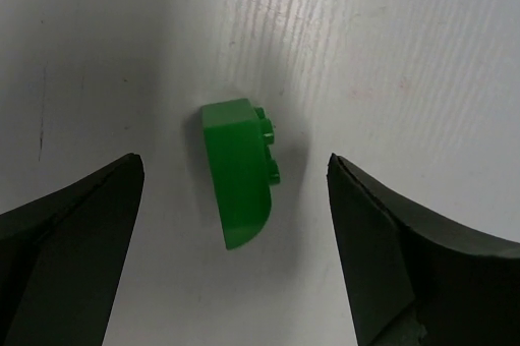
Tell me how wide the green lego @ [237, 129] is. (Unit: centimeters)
2.5 cm
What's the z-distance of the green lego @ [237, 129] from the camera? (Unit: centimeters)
13.5 cm
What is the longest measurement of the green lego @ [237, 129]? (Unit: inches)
2.0 in
